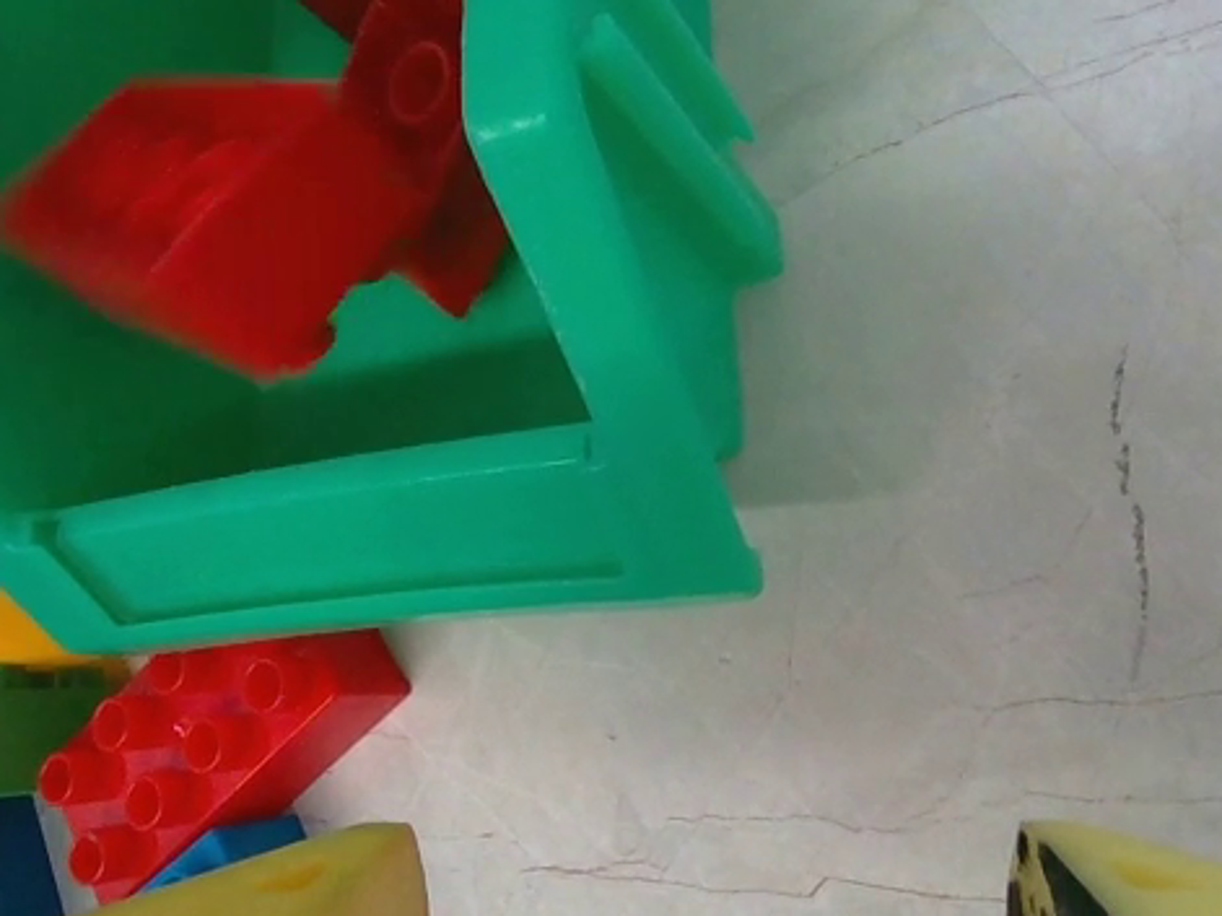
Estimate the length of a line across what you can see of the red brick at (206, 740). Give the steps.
Real size: about 6.8 cm
Edge pixels: (63, 817), (388, 643)
Size in pixels = sqrt((388 - 63)^2 + (817 - 643)^2) = 369 px
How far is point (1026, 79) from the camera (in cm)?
15.4
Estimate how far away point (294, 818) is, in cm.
18.6
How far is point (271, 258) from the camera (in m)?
0.134
